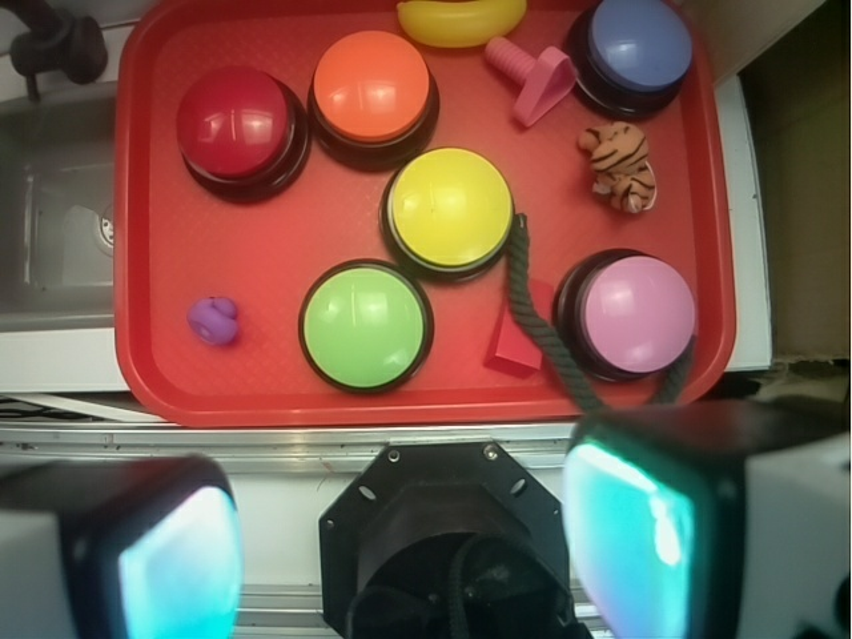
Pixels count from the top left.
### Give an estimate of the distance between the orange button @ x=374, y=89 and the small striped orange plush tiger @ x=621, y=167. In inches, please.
Approx. 6.3 in.

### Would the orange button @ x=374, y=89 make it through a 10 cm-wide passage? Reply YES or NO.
YES.

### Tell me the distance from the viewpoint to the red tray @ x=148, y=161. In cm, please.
Approx. 31.6 cm.

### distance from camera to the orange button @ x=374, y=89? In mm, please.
Approx. 272 mm.

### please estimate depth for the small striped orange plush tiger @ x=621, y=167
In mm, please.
Approx. 258 mm.

